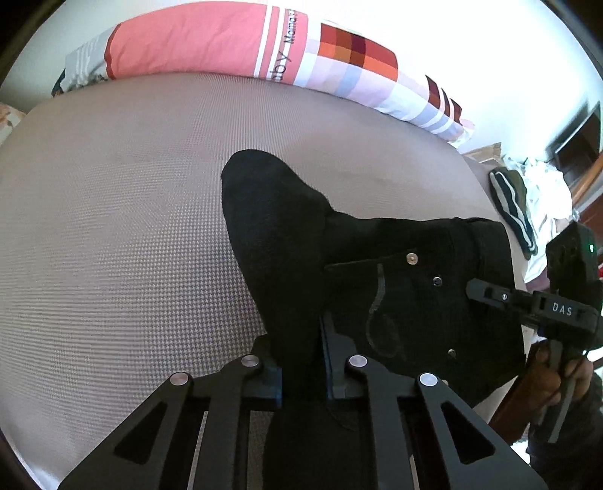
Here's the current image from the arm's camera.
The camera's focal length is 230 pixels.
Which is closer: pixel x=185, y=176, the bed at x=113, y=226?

bed at x=113, y=226

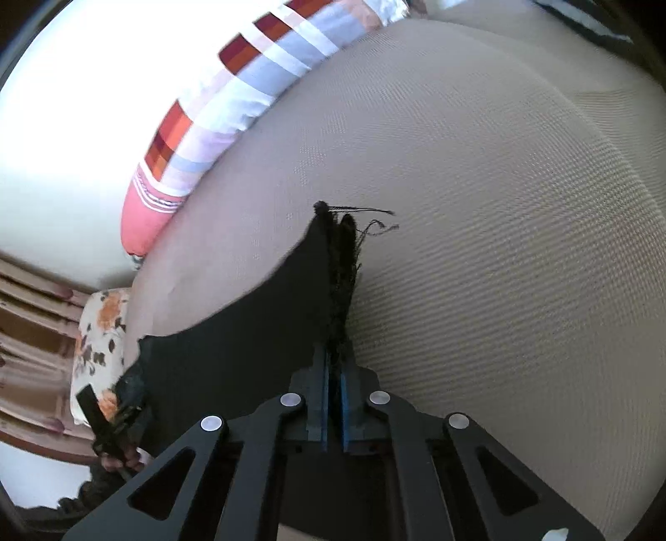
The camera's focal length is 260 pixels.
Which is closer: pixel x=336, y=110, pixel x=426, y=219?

pixel x=426, y=219

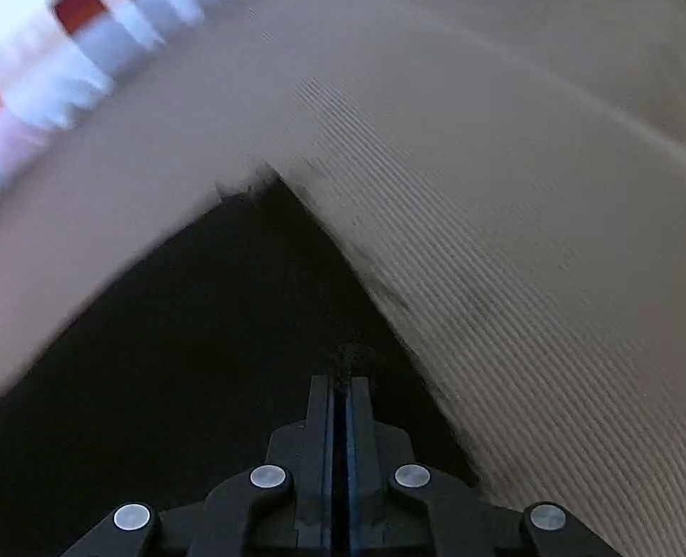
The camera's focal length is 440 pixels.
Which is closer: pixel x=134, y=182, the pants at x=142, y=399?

pants at x=142, y=399

